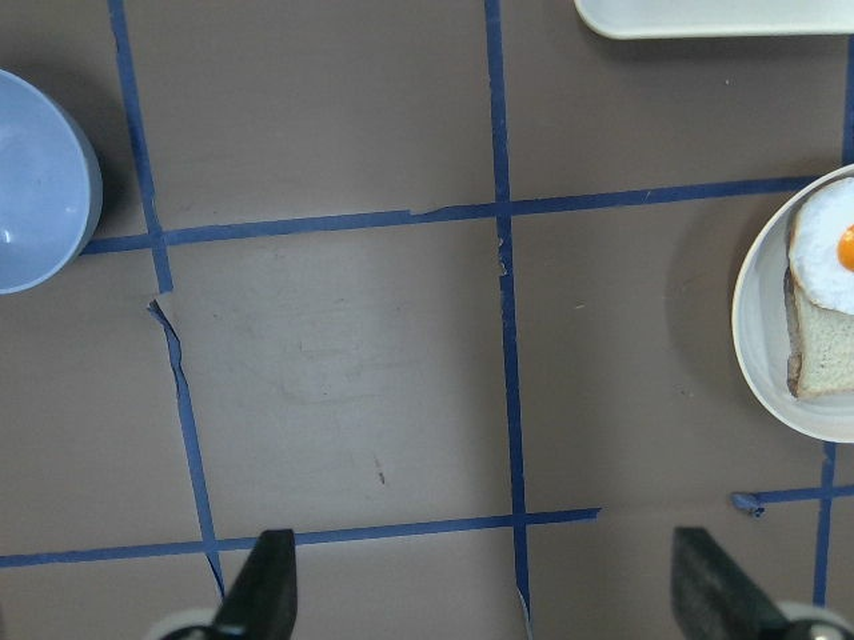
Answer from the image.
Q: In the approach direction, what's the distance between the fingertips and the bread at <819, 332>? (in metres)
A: Looks like 0.272 m.
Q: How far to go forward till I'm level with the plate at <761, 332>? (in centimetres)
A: The plate at <761, 332> is 28.0 cm ahead.
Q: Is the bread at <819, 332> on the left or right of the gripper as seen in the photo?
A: Easy: right.
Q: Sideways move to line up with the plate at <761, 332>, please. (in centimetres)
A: Close to 22.2 cm right.
